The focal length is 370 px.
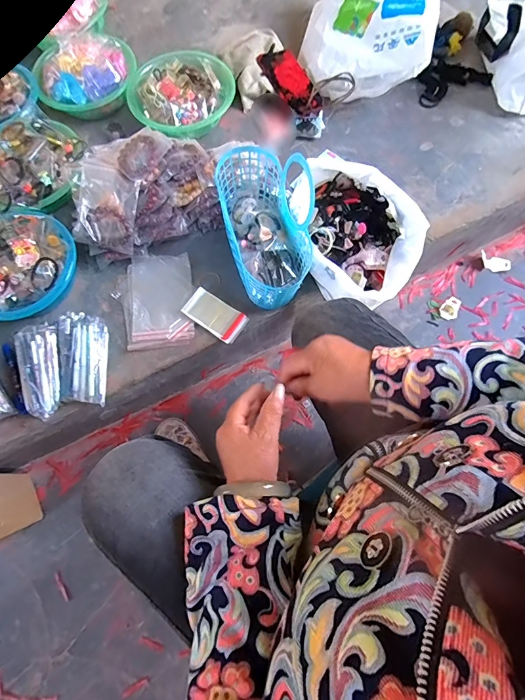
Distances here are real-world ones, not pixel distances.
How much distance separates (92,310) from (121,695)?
758 millimetres

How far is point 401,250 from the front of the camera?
701 mm

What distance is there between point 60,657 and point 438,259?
1.201m

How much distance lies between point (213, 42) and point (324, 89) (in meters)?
0.348

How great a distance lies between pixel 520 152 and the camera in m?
0.863

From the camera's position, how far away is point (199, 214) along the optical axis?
2.558 ft

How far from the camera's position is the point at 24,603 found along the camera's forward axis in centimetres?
77.1

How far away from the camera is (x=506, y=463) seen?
0.709 feet

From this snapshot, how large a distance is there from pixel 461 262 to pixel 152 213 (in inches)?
30.44

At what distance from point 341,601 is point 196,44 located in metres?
1.264

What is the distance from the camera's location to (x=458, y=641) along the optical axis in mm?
140

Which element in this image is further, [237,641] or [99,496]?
[99,496]

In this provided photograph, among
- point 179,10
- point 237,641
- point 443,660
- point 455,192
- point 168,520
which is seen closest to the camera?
point 443,660

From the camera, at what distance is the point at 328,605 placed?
0.729 ft

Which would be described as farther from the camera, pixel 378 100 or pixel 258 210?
pixel 378 100

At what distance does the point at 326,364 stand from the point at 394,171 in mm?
675

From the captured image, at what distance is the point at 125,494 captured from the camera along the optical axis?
0.360 m

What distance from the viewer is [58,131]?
31.44 inches

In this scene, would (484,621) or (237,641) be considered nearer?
(484,621)

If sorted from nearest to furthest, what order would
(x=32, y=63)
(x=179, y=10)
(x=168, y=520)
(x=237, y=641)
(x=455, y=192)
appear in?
(x=237, y=641) < (x=168, y=520) < (x=455, y=192) < (x=32, y=63) < (x=179, y=10)

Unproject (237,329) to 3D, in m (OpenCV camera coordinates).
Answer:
(-0.048, -0.039, 0.734)

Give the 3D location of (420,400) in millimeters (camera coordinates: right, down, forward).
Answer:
(148, 47, 350)

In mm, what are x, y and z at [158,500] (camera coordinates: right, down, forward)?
(-102, 148, 367)
